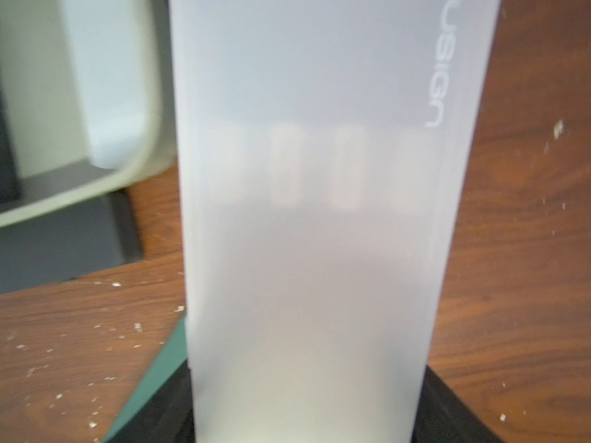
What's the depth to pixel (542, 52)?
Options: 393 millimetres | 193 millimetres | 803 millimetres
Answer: 193 millimetres
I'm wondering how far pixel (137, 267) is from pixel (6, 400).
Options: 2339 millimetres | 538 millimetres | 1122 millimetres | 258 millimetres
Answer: 258 millimetres
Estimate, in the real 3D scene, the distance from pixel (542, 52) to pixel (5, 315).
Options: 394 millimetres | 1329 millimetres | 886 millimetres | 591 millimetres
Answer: 591 millimetres
